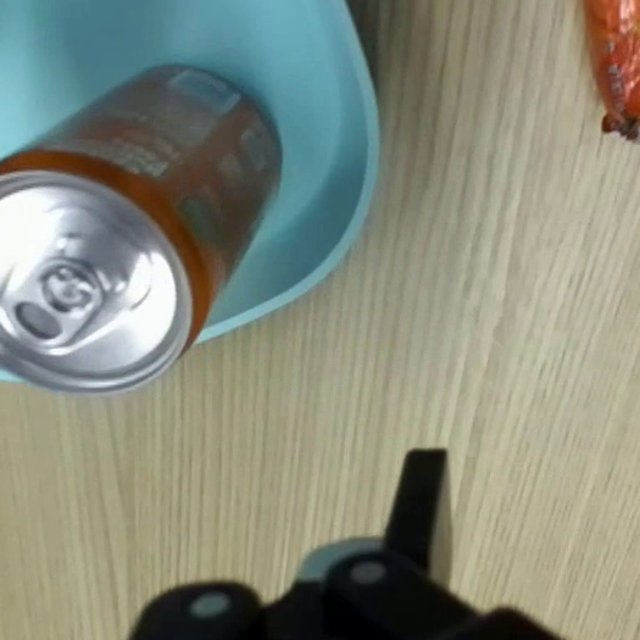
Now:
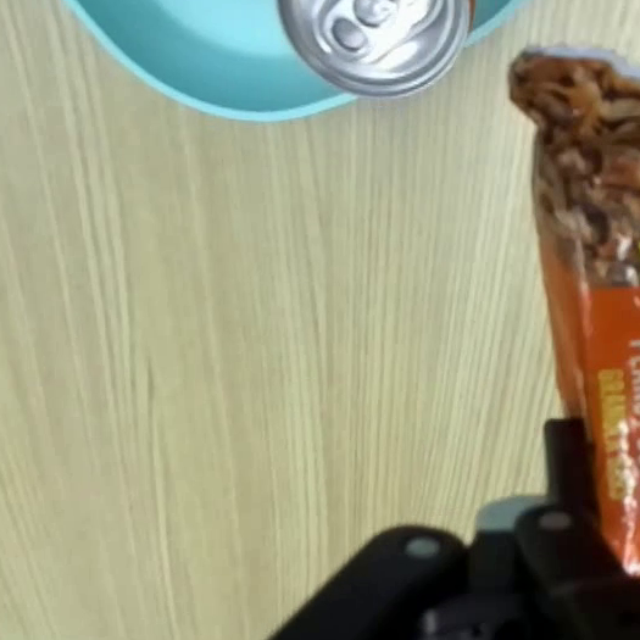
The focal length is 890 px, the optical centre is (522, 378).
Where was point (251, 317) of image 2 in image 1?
[38, 589]
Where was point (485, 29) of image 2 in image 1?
[290, 297]
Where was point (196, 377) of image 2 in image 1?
out of view
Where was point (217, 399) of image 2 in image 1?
out of view
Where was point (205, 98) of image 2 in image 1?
out of view
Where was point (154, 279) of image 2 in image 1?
out of view
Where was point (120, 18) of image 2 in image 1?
out of view
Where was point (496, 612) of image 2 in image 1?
on the gripper
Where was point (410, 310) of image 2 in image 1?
hidden
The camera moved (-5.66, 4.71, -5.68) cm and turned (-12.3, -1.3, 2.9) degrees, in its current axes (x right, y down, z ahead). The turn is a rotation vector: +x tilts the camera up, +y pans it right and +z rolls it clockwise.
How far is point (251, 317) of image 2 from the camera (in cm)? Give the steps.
Match in image 1: (38, 589)
Lens distortion: small
Corrected for the turn = (38, 589) rotated by (12.3, 1.3, -2.9) degrees = (84, 415)
Shift in x = 84 - 251 = -167 px
Pixels from centre = 84 - 522 = -438 px
Depth = (focal length * move right - pixels from centre * move ahead) / shift = (890 * (-5.66) - (-438) * (-5.68)) / (-167) = (-5037.4 - 2487.84) / (-167) = -7525.24 / (-167) = 45.1 cm
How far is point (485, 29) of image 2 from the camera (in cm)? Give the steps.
Match in image 1: (290, 297)
Lens distortion: small
Corrected for the turn = (290, 297) rotated by (12.3, 1.3, -2.9) degrees = (293, 111)
Shift in x = 293 - 485 = -192 px
Pixels from centre = 293 - 522 = -229 px
Depth = (focal length * move right - pixels from centre * move ahead) / shift = (890 * (-5.66) - (-229) * (-5.68)) / (-192) = (-5037.4 - 1300.72) / (-192) = -6338.12 / (-192) = 33.0 cm
